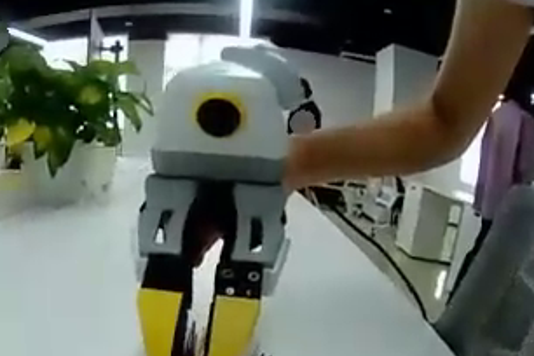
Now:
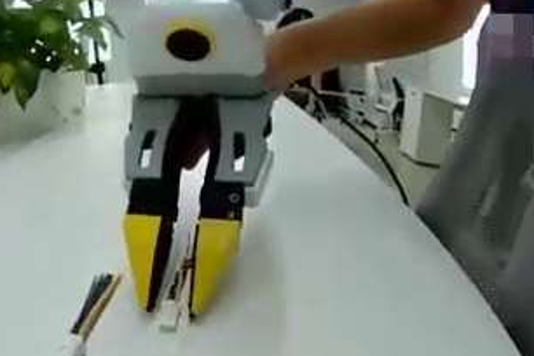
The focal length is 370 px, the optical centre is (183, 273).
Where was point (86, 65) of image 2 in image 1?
[118, 141]
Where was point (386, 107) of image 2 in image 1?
[386, 201]
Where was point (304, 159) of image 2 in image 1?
[328, 265]
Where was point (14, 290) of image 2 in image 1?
out of view
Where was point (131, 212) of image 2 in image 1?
moved
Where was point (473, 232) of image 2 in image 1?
[485, 342]
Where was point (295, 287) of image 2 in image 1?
out of view
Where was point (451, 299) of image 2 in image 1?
out of view
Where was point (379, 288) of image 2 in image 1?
out of view
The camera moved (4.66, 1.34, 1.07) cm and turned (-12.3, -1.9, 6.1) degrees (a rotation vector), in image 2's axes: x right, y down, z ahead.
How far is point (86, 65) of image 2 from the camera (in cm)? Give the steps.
In image 1: (118, 141)
Lens distortion: too large to triangulate
Depth ~ 66.7 cm
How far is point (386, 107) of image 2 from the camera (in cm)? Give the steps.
In image 1: (386, 201)
Lens distortion: too large to triangulate
Depth ~ 371.2 cm
